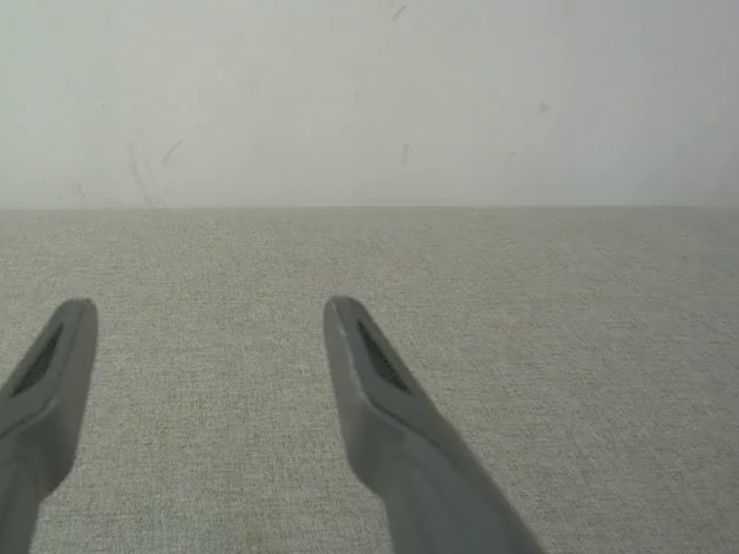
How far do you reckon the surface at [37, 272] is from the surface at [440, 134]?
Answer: Just about 40.3 centimeters.
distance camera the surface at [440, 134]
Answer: I'd say 58.9 centimeters.
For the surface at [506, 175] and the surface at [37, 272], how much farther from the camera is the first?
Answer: 31.8 centimeters farther.
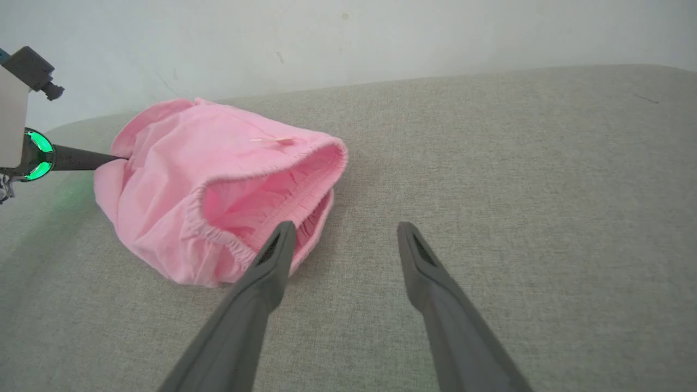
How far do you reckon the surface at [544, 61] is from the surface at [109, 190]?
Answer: Just about 58.4 centimeters.
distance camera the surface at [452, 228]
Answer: I'd say 18.4 centimeters.
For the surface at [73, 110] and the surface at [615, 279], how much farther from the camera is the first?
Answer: 49.4 centimeters farther.
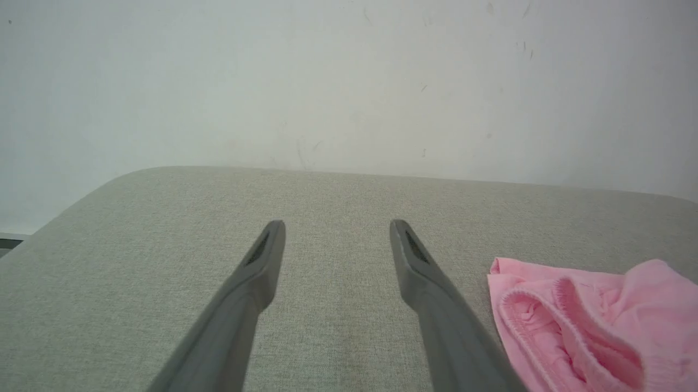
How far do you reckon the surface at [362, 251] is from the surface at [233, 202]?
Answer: Just about 18.0 centimeters.
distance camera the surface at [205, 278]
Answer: I'd say 23.1 centimeters.
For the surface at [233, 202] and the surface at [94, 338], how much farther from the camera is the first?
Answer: 15.4 centimeters farther.
